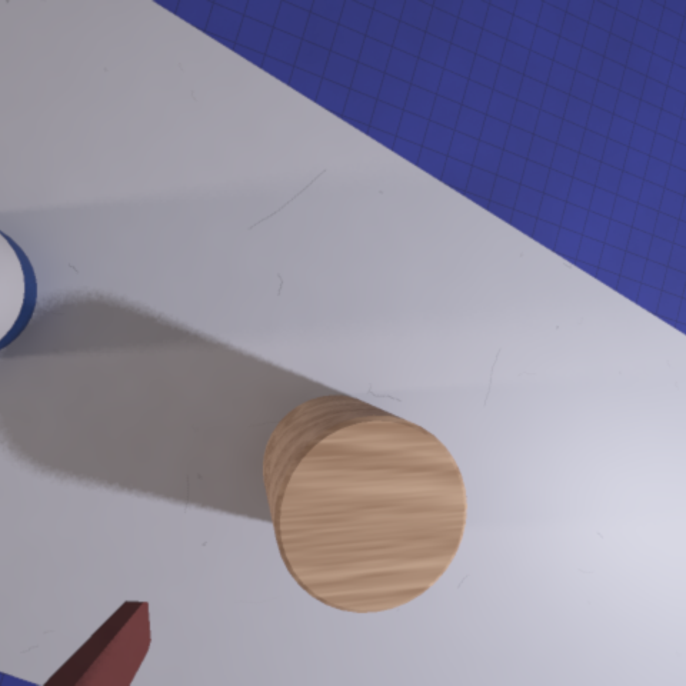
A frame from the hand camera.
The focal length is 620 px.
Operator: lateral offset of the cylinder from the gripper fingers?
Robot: Left 0.9 in.
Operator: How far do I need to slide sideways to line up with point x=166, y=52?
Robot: Left 4.2 in.
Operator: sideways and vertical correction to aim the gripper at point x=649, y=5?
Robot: Right 3.9 in; up 6.3 in.
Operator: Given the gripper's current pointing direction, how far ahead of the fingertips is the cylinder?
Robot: 2.6 in.
